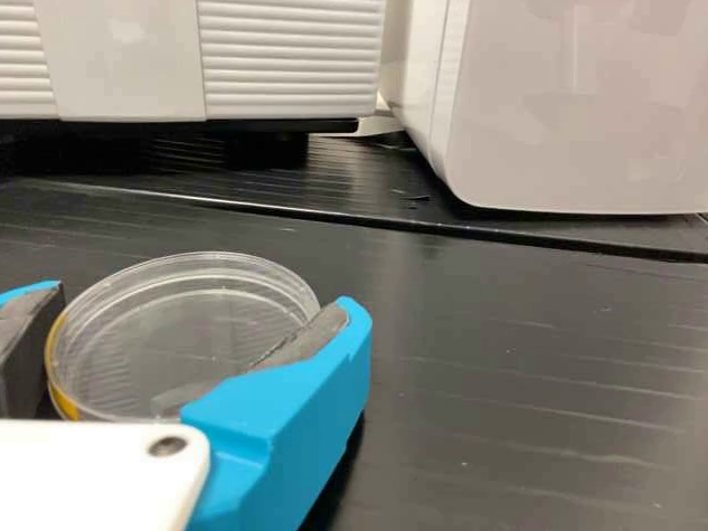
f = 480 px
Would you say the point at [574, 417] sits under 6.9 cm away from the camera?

No.

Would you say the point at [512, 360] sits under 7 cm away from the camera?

No.

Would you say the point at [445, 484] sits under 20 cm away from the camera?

Yes.

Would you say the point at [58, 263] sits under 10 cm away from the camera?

No.

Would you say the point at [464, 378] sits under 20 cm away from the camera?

Yes.

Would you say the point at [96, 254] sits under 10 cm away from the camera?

No.

